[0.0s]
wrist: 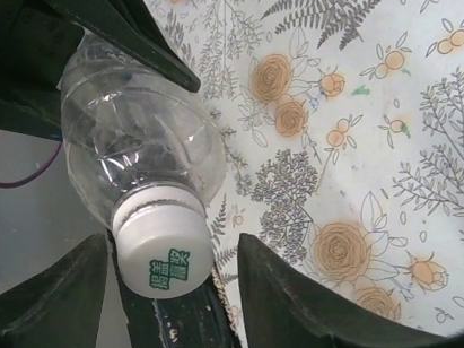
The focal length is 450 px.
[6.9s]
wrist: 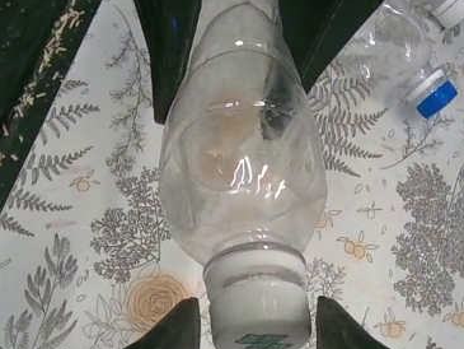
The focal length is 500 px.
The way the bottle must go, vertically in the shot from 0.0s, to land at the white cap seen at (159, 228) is down.
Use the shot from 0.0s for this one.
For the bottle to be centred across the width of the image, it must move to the right.
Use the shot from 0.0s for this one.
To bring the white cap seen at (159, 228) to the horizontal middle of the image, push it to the right.
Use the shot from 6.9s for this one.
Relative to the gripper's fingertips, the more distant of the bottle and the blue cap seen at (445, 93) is the blue cap.
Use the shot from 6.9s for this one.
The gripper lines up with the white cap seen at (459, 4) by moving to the right.
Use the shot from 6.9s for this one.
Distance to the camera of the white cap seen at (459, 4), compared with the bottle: farther.
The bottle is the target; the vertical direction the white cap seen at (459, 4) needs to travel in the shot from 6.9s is down.
